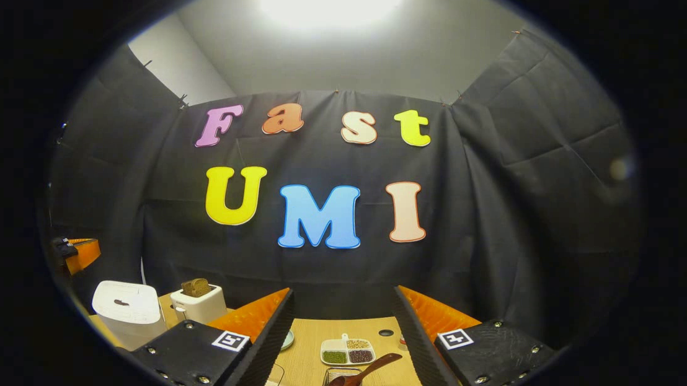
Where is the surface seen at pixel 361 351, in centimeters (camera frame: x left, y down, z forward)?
(-5.6, 52.8, 40.5)

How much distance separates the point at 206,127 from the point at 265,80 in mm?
1908

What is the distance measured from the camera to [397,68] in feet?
6.22

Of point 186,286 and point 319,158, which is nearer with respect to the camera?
point 186,286

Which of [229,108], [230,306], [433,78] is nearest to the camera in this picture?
[230,306]

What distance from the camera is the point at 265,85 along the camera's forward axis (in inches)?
91.89

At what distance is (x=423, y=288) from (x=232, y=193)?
1.03 m

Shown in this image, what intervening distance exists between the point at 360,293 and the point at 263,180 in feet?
2.40

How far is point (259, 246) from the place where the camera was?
0.79 m

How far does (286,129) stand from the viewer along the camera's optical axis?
100.1 cm

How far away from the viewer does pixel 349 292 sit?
2.440ft

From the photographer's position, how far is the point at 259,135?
0.97 meters

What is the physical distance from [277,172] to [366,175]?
1.381 feet

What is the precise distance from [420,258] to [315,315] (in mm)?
549

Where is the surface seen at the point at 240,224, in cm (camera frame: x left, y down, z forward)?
(47.1, 15.6, 81.0)

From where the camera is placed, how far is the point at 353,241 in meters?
0.82

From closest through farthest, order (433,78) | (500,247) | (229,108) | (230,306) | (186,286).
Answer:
1. (186,286)
2. (500,247)
3. (230,306)
4. (229,108)
5. (433,78)

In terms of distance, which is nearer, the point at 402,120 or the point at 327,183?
the point at 327,183

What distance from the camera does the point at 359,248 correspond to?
0.81m

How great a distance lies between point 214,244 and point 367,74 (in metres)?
2.53

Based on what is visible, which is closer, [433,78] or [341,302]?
[341,302]

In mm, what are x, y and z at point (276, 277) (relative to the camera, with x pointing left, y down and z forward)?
(291, 408, 751)

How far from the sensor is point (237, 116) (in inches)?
39.15
